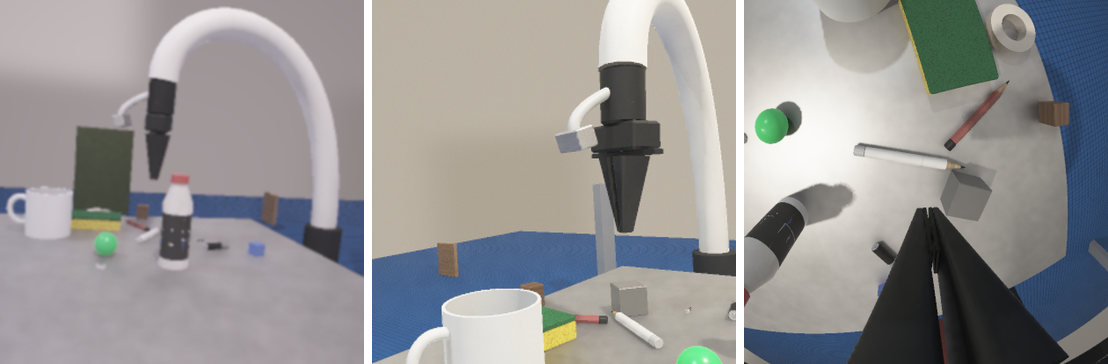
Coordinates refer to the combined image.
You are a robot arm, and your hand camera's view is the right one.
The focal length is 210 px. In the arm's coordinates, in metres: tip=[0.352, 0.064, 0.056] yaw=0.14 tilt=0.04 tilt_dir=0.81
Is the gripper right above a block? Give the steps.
Block: pixel (1053, 113)
Going straight down, the gripper lands at: (914, 160)
Gap right in the picture ≈ 0.157 m
Gap up in the picture ≈ 0.055 m
Picture right, in the arm's axes = (cos(yaw), sin(yaw)) = (cos(0.14), sin(0.14)) = (0.990, 0.140)
Picture up, in the arm's axes = (-sin(yaw), cos(yaw)) = (-0.140, 0.990)
Move = gap right × picture right + gap up × picture up = 0.157 × (0.990, 0.140) + 0.055 × (-0.140, 0.990) = (0.148, 0.076) m
Goal = tip + move = (0.352, 0.064) + (0.148, 0.076) = (0.500, 0.140) m
Distance to move = √(0.148² + 0.076²) = 0.166 m
Lined up (within 0.02 m)? 0.166 ≥ 0.02, so no
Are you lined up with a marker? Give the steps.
Marker: pixel (904, 157)
Going straight down, the gripper lands at: (914, 160)
Gap right in the picture ≈ -0.011 m
Gap up in the picture ≈ 0.003 m
Picture right, in the arm's axes = (cos(yaw), sin(yaw)) = (cos(0.14), sin(0.14)) = (0.990, 0.140)
Picture up, in the arm's axes = (-sin(yaw), cos(yaw)) = (-0.140, 0.990)
Move = gap right × picture right + gap up × picture up = -0.011 × (0.990, 0.140) + 0.003 × (-0.140, 0.990) = (-0.011, 0.001) m
Goal = tip + move = (0.352, 0.064) + (-0.011, 0.001) = (0.341, 0.065) m
Distance to move = √((-0.011)² + 0.001²) = 0.011 m
Lined up (within 0.02 m)? 0.011 < 0.02, so yes
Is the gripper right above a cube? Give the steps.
Cube: pixel (965, 196)
Going straight down, the gripper lands at: (914, 160)
Gap right in the picture ≈ 0.049 m
Gap up in the picture ≈ -0.032 m
Picture right, in the arm's axes = (cos(yaw), sin(yaw)) = (cos(0.14), sin(0.14)) = (0.990, 0.140)
Picture up, in the arm's axes = (-sin(yaw), cos(yaw)) = (-0.140, 0.990)
Move = gap right × picture right + gap up × picture up = 0.049 × (0.990, 0.140) + (-0.032) × (-0.140, 0.990) = (0.053, -0.025) m
Goal = tip + move = (0.352, 0.064) + (0.053, -0.025) = (0.405, 0.039) m
Distance to move = √(0.053² + (-0.025)²) = 0.059 m
Lined up (within 0.02 m)? 0.059 ≥ 0.02, so no
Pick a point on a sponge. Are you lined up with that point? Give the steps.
Sponge: pixel (947, 35)
Going straight down, the gripper lands at: (914, 160)
Gap right in the picture ≈ 0.033 m
Gap up in the picture ≈ 0.125 m
Picture right, in the arm's axes = (cos(yaw), sin(yaw)) = (cos(0.14), sin(0.14)) = (0.990, 0.140)
Picture up, in the arm's axes = (-sin(yaw), cos(yaw)) = (-0.140, 0.990)
Move = gap right × picture right + gap up × picture up = 0.033 × (0.990, 0.140) + 0.125 × (-0.140, 0.990) = (0.015, 0.128) m
Goal = tip + move = (0.352, 0.064) + (0.015, 0.128) = (0.367, 0.192) m
Distance to move = √(0.015² + 0.128²) = 0.129 m
Lined up (within 0.02 m)? 0.129 ≥ 0.02, so no
